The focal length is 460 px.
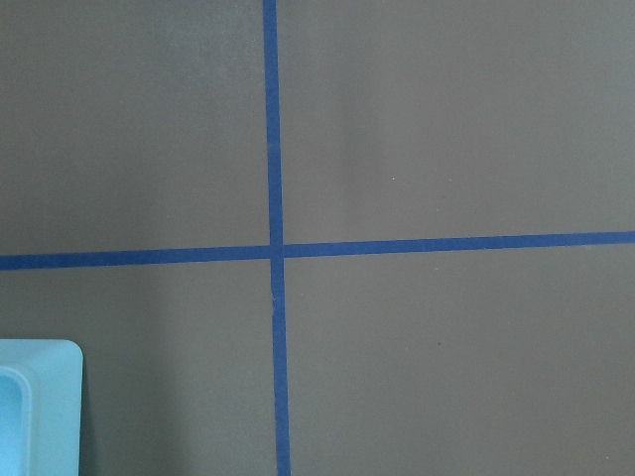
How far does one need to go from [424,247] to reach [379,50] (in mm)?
160

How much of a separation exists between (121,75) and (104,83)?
0.043ft

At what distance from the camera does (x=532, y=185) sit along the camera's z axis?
1.248 feet

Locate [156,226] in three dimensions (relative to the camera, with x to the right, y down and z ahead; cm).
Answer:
(-11.7, -0.7, 33.2)

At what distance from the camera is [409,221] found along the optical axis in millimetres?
363

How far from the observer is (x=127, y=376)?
32.8 cm

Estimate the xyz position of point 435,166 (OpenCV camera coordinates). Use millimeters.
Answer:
(94, -56, 367)

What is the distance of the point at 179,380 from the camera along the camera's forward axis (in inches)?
13.13

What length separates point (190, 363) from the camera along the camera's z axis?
0.34m

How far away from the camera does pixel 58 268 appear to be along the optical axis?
0.32 metres

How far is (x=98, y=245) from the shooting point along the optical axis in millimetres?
326

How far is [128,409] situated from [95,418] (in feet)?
0.07

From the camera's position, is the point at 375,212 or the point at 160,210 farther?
the point at 375,212

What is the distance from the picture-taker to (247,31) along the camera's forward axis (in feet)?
1.13

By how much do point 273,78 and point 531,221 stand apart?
0.784 ft

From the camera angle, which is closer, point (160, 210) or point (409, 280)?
point (160, 210)

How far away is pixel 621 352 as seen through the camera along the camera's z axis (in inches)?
15.44

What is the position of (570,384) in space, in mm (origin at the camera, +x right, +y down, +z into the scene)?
(212, 125, 384)

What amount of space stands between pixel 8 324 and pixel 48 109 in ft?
0.50

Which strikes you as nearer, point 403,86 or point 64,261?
point 64,261

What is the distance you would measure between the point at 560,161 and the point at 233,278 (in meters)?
0.29
